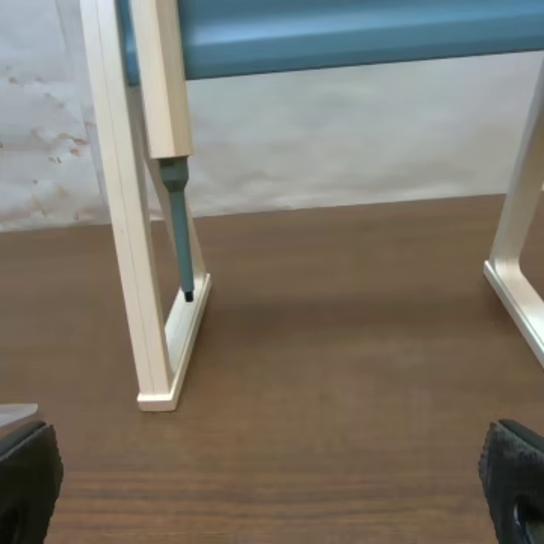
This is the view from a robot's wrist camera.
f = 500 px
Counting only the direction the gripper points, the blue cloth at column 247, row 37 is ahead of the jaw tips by 0.233 metres.
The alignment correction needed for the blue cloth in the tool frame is 0.017 metres to the left and 0.060 metres up.
